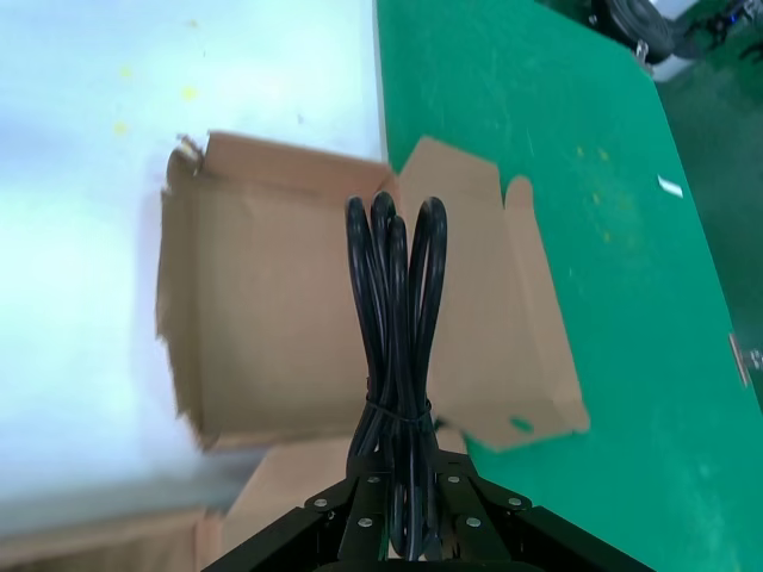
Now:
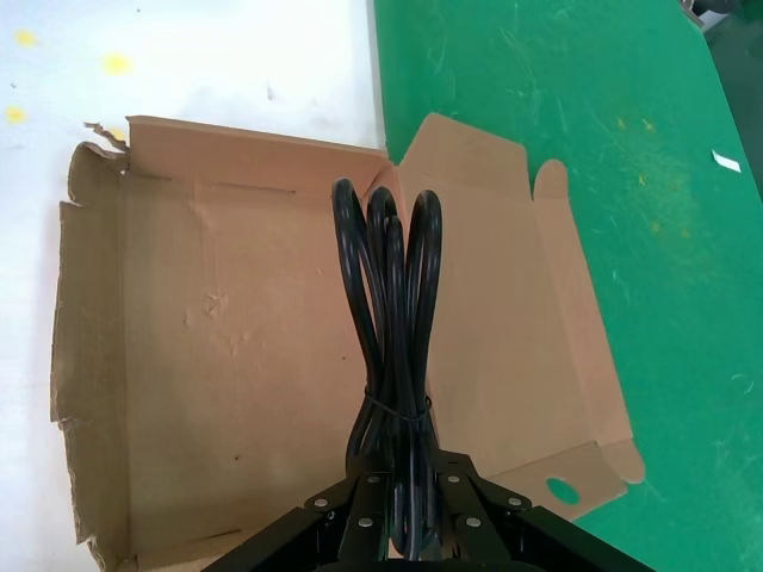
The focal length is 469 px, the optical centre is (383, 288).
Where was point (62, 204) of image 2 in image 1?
[162, 193]
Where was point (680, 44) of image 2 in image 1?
[633, 89]
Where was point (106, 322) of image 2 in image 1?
[185, 278]
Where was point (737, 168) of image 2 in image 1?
[679, 193]
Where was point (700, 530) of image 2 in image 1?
[635, 475]
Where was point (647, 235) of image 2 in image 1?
[599, 242]
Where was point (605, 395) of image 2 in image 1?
[559, 363]
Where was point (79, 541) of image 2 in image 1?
[179, 416]
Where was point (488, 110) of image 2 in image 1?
[469, 137]
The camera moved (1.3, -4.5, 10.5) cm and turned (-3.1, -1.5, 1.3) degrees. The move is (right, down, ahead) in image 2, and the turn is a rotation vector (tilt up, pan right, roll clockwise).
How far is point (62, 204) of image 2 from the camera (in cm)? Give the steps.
In image 1: (162, 193)
Lens distortion: small
Without the rotation = (162, 193) rotated by (3.1, 1.5, -1.3) degrees = (172, 173)
Parallax in x = 172 − 62 = 110 px
Pixels from centre = 172 − 383 = -211 px
Depth = (focal length × move right − pixels from centre × move ahead) ÷ parallax = (469 × 1.3 − (-211) × 10.5) ÷ 110 = (609.7 − (-2215.5)) ÷ 110 = 2825.2 ÷ 110 = 25.7 cm
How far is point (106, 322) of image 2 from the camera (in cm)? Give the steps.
In image 1: (185, 278)
Lens distortion: small
Without the rotation = (185, 278) rotated by (3.1, 1.5, -1.3) degrees = (198, 257)
Parallax in x = 198 − 106 = 92 px
Pixels from centre = 198 − 383 = -185 px
Depth = (focal length × move right − pixels from centre × move ahead) ÷ parallax = (469 × 1.3 − (-185) × 10.5) ÷ 92 = (609.7 − (-1942.5)) ÷ 92 = 2552.2 ÷ 92 = 27.7 cm
